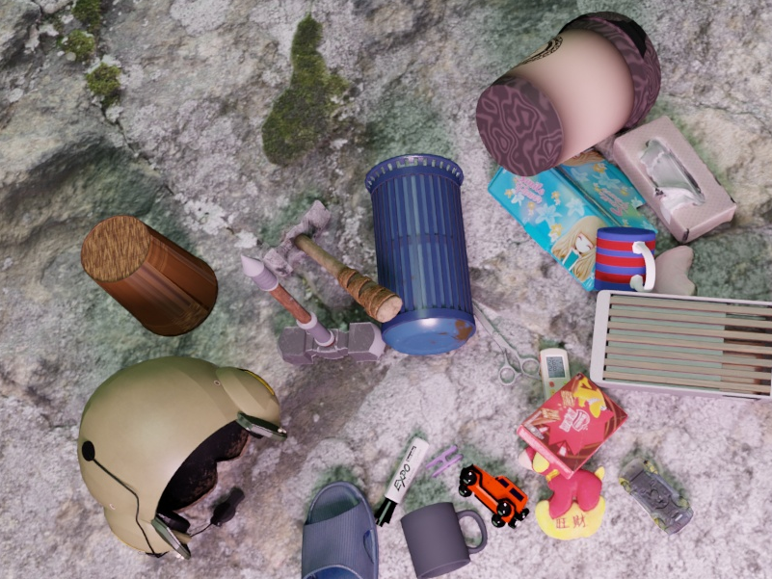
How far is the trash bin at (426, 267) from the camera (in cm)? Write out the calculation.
Edge pixels: (411, 154), (429, 355)
Actual size across the line of sight ≈ 27.8 cm
Apparent size = √((429 - 411)² + (355 - 154)²) = 202 px
Focal length ≈ 880 px
Distance from the camera = focal length · actual size / apparent size = 880 · 27.8 / 202 = 121.1 cm
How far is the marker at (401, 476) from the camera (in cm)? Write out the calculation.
Edge pixels: (423, 439), (378, 526)
Actual size across the line of sight ≈ 13.1 cm
Apparent size = √((423 - 378)² + (526 - 439)²) = 98 px
Distance from the camera = focal length · actual size / apparent size = 880 · 13.1 / 98 = 117.6 cm
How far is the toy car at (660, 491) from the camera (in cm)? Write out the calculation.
Edge pixels: (627, 463), (684, 526)
Actual size across the line of sight ≈ 10.7 cm
Apparent size = √((684 - 627)² + (526 - 463)²) = 85 px
Distance from the camera = focal length · actual size / apparent size = 880 · 10.7 / 85 = 110.8 cm
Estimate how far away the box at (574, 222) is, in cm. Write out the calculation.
Edge pixels: (489, 181), (593, 288)
Actual size across the line of sight ≈ 21.1 cm
Apparent size = √((593 - 489)² + (288 - 181)²) = 149 px
Distance from the camera = focal length · actual size / apparent size = 880 · 21.1 / 149 = 124.6 cm
